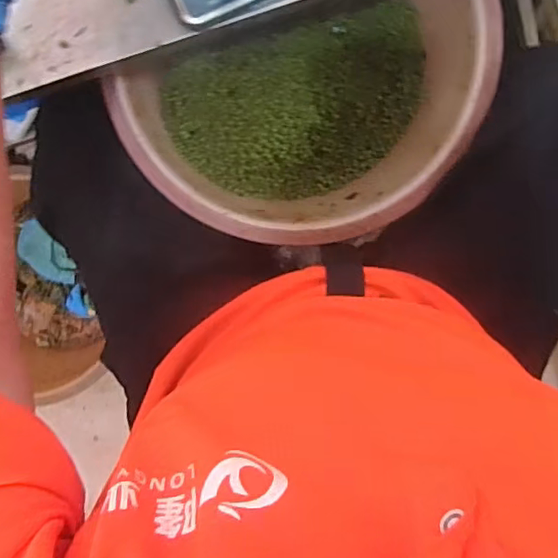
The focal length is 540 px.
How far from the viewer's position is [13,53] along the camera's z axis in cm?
42.0

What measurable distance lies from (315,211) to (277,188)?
56mm

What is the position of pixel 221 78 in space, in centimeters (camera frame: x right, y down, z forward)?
(-5.9, -20.9, 53.2)

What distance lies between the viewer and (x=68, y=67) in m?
0.420

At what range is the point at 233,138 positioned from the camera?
21.62 inches

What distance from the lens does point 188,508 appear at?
0.713 feet

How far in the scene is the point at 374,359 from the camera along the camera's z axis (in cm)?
31.9

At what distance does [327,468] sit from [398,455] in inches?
1.32

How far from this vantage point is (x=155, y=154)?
0.517 metres

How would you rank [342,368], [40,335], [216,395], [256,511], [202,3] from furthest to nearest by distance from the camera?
[40,335], [202,3], [342,368], [216,395], [256,511]

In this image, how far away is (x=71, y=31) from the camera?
0.414 meters

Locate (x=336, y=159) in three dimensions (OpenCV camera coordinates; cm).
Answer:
(6.6, -14.1, 60.5)

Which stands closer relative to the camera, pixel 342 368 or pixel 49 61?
pixel 342 368

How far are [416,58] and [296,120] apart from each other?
0.593 ft

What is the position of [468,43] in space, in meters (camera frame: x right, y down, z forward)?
(0.181, -0.226, 0.482)

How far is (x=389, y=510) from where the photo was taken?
0.693 ft

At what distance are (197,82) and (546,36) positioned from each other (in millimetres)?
404

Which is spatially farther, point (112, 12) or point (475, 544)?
point (112, 12)

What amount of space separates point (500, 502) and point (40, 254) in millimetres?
817

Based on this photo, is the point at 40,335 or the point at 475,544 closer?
the point at 475,544

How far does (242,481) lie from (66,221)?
0.413 m

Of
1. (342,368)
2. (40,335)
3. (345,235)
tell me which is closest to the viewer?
(342,368)

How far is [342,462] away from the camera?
23.5 cm
